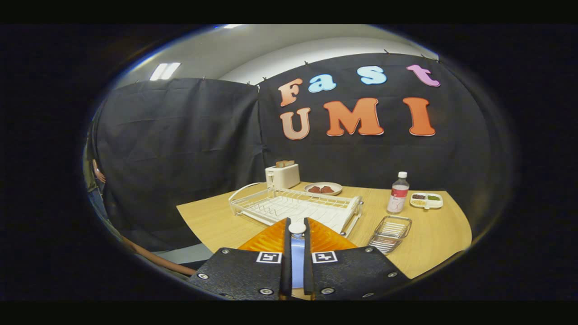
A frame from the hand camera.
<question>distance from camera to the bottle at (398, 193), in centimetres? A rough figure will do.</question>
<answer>approximately 39 cm</answer>
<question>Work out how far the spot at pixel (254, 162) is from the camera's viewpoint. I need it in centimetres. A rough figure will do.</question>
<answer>approximately 127 cm</answer>
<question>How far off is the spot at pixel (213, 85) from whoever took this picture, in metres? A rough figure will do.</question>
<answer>approximately 0.96 m</answer>
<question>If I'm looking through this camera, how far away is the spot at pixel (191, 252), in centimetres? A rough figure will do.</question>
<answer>approximately 88 cm</answer>
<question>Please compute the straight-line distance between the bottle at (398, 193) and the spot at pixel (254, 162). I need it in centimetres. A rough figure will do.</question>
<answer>approximately 113 cm</answer>
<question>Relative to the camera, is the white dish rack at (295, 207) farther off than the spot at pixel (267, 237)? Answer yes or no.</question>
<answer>yes</answer>
